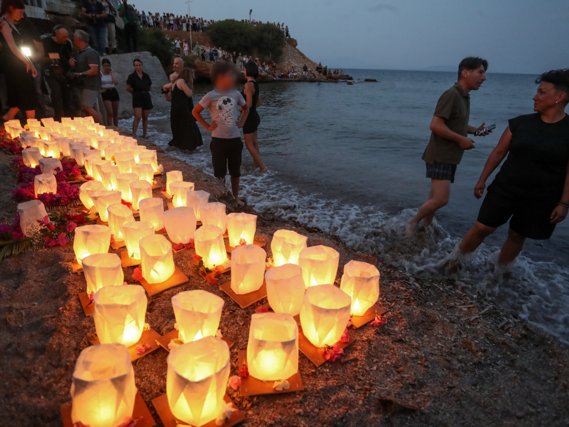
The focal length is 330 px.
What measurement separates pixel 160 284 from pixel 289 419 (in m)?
1.39

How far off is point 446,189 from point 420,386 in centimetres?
229

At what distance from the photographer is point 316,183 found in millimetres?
6866

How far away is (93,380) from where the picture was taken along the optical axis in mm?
1353

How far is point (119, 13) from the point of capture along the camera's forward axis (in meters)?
18.4

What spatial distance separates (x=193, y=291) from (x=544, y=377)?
2.32m

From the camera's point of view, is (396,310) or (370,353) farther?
(396,310)

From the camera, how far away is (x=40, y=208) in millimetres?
2967

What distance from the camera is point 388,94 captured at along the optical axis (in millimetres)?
31893

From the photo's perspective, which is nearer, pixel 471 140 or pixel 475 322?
pixel 475 322

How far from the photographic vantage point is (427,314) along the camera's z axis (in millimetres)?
2617

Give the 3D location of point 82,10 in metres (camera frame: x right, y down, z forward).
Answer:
(-7.45, -7.46, 11.94)

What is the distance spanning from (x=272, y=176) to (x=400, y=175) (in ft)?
9.77

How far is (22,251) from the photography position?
9.10 feet

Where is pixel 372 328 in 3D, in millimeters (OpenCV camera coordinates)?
(608, 795, 2352)

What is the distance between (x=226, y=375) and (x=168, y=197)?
3094 millimetres

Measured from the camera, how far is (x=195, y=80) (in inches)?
1169

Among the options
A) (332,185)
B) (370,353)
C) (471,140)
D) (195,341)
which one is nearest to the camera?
(195,341)

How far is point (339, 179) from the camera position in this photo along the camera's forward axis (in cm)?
720

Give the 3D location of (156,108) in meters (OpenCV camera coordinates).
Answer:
(-5.54, -4.52, 14.18)

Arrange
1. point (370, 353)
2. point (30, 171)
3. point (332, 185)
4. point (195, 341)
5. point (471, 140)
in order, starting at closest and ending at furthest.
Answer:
point (195, 341) < point (370, 353) < point (471, 140) < point (30, 171) < point (332, 185)

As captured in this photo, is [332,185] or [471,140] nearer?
[471,140]

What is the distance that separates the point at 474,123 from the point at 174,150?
1561 centimetres
